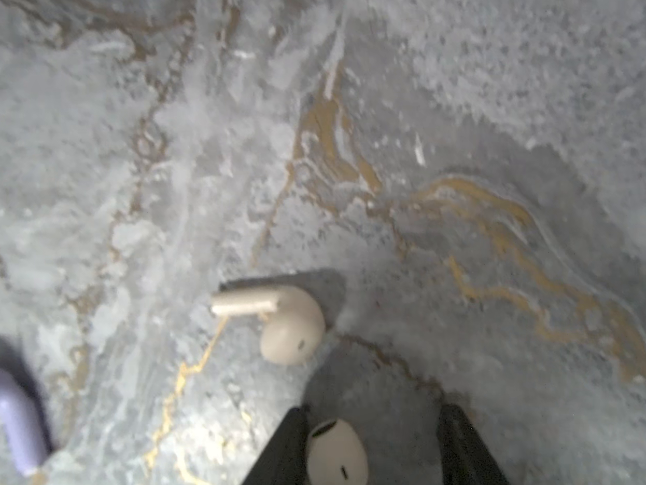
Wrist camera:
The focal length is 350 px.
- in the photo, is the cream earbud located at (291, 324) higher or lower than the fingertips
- In the photo, the cream earbud located at (291, 324) appears higher than the fingertips.
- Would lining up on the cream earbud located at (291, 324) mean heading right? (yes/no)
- No
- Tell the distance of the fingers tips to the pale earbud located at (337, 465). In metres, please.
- Estimated at 0.012 m.
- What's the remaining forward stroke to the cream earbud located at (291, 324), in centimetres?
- Estimated 0.6 cm.
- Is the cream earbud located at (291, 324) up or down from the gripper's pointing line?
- Shift up.
